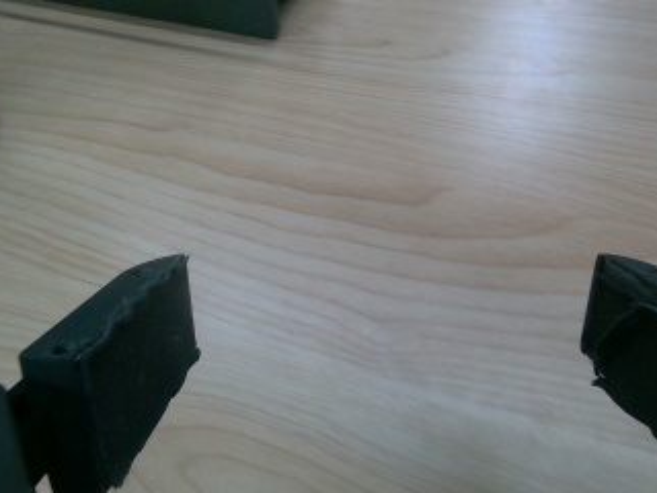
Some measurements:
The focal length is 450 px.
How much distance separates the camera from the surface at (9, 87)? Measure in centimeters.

24.6 cm

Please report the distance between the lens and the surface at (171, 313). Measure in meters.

0.083 m

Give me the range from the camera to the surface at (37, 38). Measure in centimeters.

27.1 cm

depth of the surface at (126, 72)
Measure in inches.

9.7 in

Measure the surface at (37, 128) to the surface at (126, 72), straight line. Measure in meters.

0.053 m

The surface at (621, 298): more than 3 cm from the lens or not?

Yes

